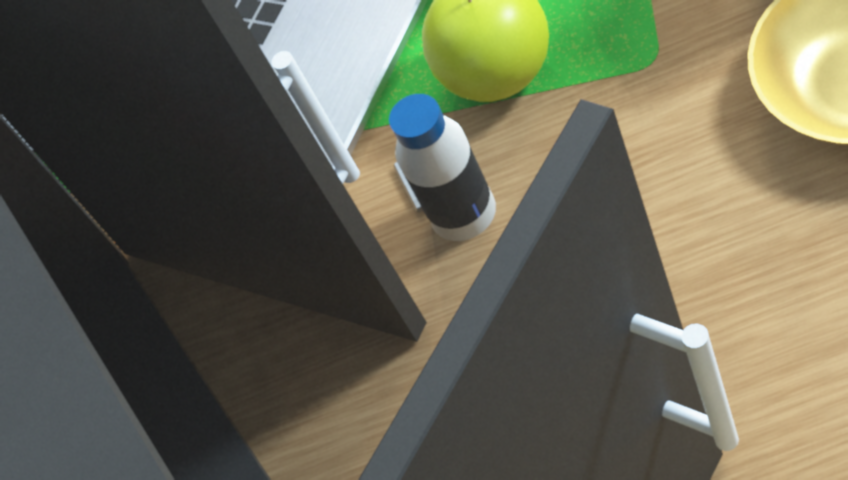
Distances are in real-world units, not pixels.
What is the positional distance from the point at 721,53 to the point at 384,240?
243 mm

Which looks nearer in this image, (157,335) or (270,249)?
(270,249)

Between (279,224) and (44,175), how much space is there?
0.17 meters

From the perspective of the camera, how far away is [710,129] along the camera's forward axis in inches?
37.60

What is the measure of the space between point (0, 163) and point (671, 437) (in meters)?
0.43

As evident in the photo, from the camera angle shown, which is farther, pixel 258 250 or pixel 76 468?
pixel 258 250

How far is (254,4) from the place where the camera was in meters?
1.10

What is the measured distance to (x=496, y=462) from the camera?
0.59 metres

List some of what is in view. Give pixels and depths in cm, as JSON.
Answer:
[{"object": "bottle", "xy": [441, 169], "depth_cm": 90.3}]

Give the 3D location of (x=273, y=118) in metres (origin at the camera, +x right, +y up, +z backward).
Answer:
(-0.072, 0.058, -0.742)

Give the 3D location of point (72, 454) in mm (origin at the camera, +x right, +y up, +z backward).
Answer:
(-128, -78, -565)

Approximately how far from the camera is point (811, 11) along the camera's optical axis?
95.7 cm

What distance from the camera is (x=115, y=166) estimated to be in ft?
2.93

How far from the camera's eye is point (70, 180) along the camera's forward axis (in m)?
0.95

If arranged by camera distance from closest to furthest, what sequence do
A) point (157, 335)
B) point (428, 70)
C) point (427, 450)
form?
point (427, 450) → point (157, 335) → point (428, 70)

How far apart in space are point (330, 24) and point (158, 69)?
335 mm

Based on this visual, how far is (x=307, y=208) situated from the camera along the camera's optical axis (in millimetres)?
823

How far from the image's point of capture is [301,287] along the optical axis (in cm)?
93.8
